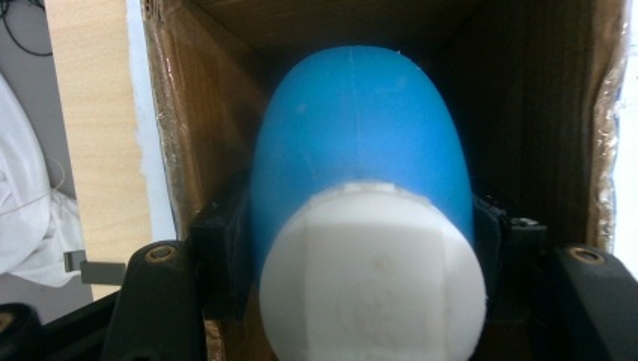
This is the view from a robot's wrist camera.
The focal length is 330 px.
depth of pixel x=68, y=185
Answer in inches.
Approx. 41.5 inches
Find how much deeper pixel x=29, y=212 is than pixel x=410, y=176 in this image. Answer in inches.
Approx. 36.4 inches
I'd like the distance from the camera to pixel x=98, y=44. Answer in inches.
Approx. 10.7 inches
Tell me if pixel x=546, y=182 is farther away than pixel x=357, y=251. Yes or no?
Yes
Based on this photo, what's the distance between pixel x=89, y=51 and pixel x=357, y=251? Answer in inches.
Approx. 12.5 inches
